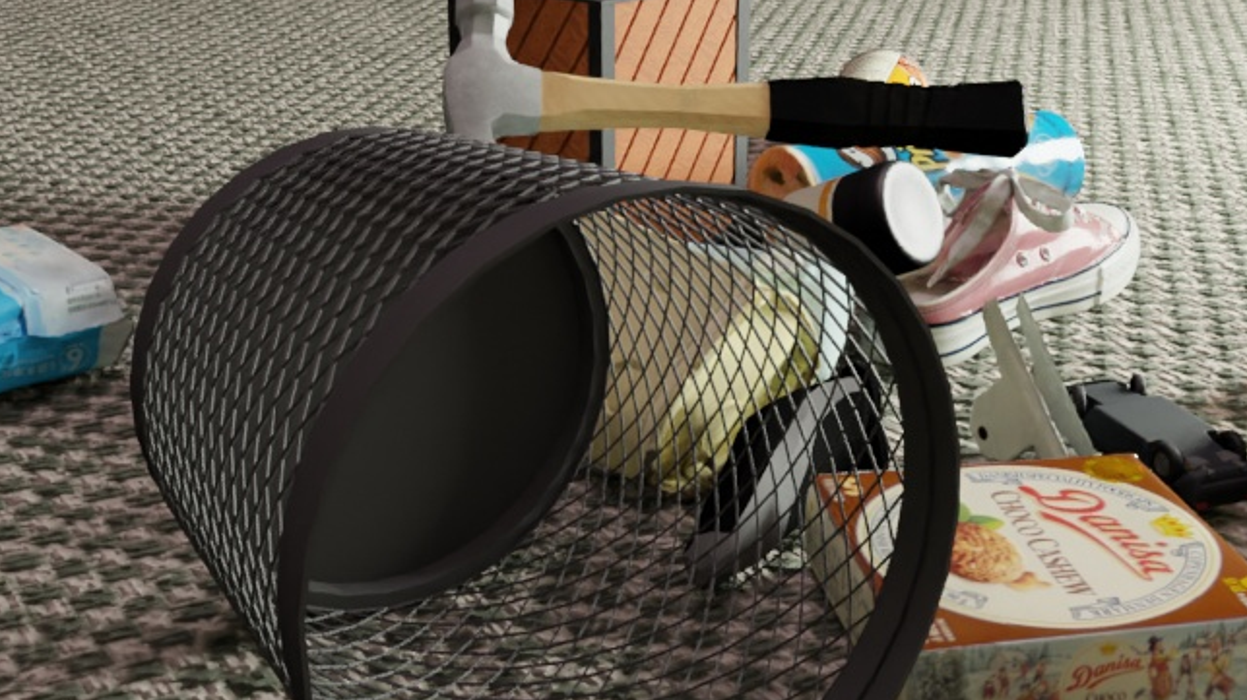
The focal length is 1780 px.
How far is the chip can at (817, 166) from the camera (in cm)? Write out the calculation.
Edge pixels: (748, 187), (1083, 147)
Physical size parallel to the image plane ≈ 21.6 cm
Apparent size = √((1083 − 748)² + (187 − 147)²) = 337 px
Depth = focal length × physical size ÷ apparent size = 1780 × 21.6 ÷ 337 = 114.1 cm
